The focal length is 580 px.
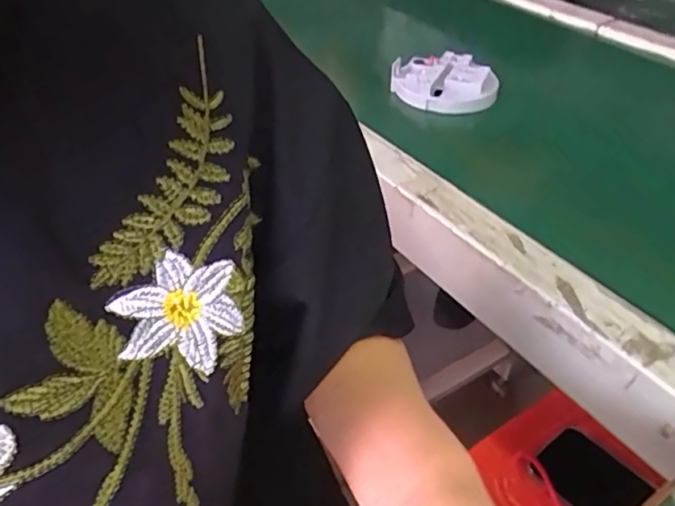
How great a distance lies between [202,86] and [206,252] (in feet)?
0.192

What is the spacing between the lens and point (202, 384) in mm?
216

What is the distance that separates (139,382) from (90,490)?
0.038m

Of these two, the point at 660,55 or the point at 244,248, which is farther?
the point at 660,55

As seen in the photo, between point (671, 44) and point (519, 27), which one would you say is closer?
point (671, 44)

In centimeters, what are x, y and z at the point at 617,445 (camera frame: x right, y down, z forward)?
(28.4, 19.5, 58.9)

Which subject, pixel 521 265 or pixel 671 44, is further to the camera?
pixel 671 44

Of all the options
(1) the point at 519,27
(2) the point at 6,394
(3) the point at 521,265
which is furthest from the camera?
(1) the point at 519,27

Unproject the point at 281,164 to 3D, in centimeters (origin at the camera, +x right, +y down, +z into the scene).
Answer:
(-2.2, -3.6, 23.3)

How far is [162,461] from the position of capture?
0.210m

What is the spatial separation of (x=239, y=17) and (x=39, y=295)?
4.85 inches

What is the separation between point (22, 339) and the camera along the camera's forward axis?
0.175 m

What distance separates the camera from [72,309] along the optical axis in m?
0.185

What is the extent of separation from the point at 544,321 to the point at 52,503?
0.294 meters

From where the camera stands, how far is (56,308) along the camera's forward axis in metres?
0.181

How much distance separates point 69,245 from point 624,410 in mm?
312

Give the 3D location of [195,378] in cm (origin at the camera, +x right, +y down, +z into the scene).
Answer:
(-5.2, 4.6, 21.4)

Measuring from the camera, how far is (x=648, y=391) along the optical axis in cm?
32.1

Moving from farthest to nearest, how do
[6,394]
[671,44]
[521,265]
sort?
[671,44] → [521,265] → [6,394]

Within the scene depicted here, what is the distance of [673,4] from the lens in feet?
2.625

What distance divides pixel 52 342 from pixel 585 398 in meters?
0.311

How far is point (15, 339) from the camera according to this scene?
0.570 ft

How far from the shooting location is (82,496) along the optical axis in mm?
192
